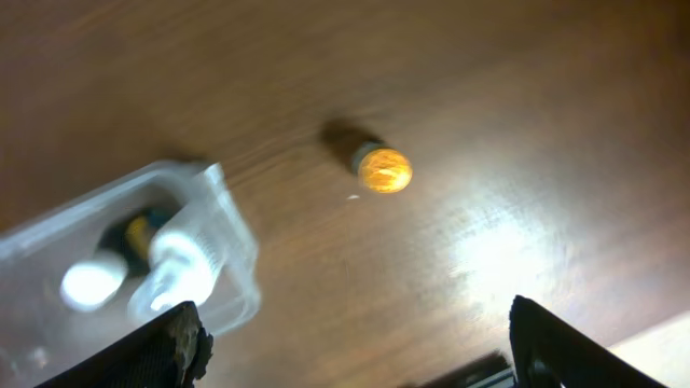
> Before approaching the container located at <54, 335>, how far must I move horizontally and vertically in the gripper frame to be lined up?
left: 299 mm / down: 212 mm
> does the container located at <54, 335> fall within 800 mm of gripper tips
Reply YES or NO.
YES
